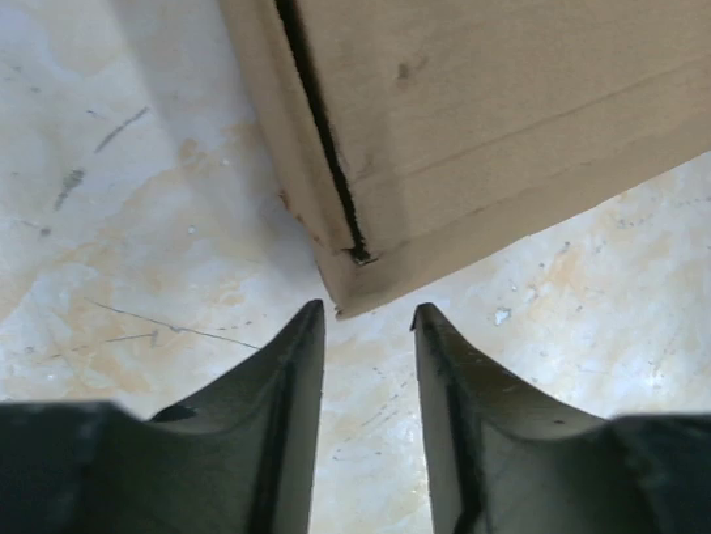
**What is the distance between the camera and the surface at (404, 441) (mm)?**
237 mm.

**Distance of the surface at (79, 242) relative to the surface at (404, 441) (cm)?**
16.0 cm.

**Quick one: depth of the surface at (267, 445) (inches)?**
3.0 in.

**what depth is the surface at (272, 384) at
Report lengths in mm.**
90 mm.

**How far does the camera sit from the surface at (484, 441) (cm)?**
6.4 cm.

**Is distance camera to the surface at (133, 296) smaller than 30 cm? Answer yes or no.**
Yes.

